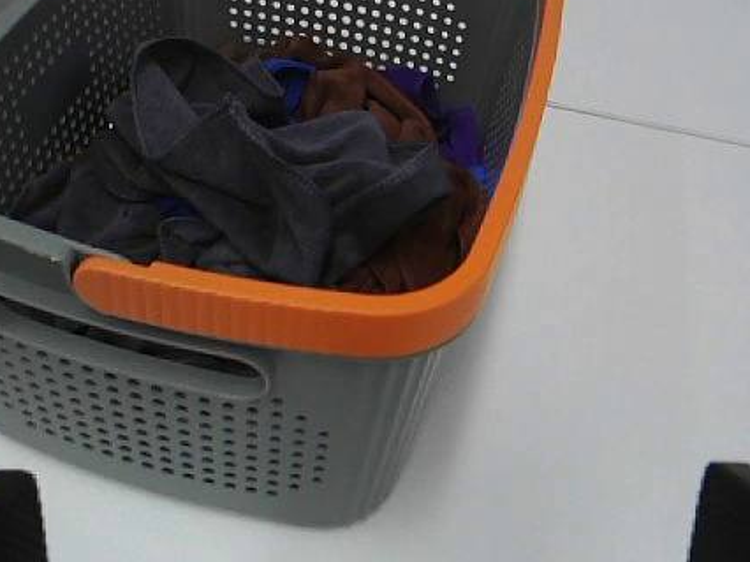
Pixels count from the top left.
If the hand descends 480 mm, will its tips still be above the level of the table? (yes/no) no
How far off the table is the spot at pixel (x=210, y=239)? 66 mm
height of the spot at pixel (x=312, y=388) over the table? 134 mm
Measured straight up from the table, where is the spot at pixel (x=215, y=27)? 56 mm
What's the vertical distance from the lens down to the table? 417 mm
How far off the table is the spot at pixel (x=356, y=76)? 80 mm
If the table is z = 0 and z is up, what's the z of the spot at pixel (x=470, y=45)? 87 mm
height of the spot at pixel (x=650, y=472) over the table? 0 mm
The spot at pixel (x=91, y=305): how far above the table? 171 mm
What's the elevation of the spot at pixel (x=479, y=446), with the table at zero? 0 mm
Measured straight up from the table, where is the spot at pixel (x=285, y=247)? 90 mm
